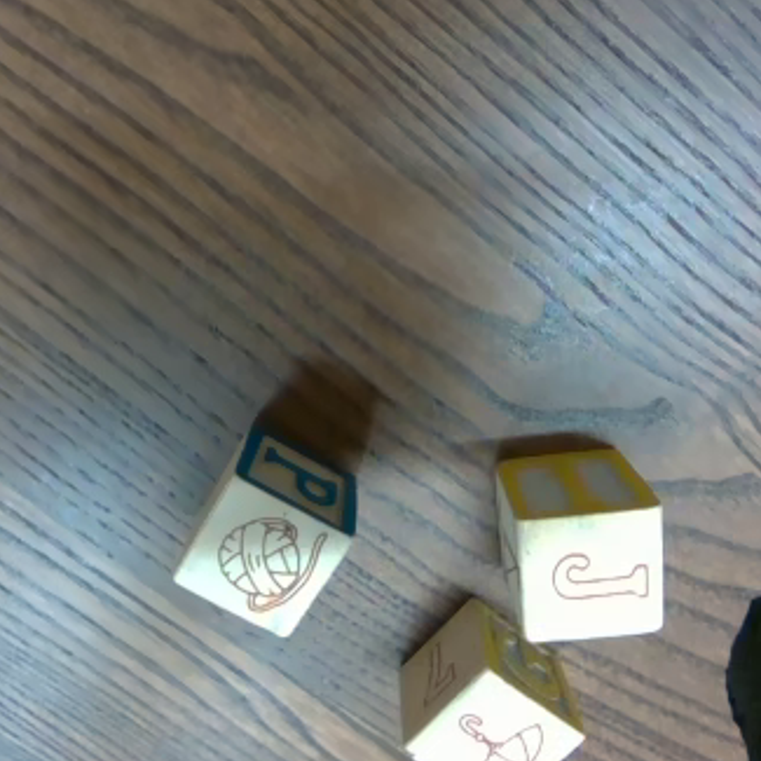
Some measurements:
I need the width of the small picture cube at (277,530). (Unit: centimeters) Reply in plain English.
Best guess: 3.0 cm.
